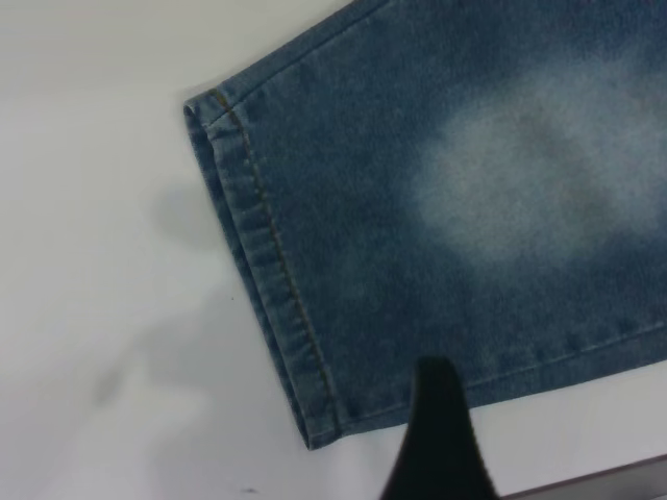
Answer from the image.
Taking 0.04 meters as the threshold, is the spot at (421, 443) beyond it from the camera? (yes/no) Yes.
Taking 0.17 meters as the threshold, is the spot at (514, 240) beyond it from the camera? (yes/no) Yes.
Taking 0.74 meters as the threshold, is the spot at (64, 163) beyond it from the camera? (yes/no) No.
